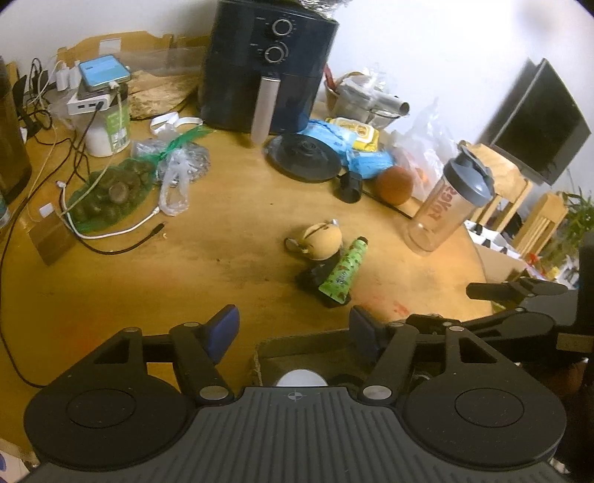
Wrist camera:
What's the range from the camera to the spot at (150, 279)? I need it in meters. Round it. Roughly 0.31 meters.
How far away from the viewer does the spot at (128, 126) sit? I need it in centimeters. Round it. About 42 centimeters from the camera.
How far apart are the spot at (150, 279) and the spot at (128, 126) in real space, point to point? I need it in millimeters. Close to 317 millimeters.
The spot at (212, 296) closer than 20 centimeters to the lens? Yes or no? No.
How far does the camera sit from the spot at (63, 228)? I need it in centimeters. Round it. The spot at (63, 228) sits about 27 centimeters away.
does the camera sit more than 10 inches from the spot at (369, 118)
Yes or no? Yes.
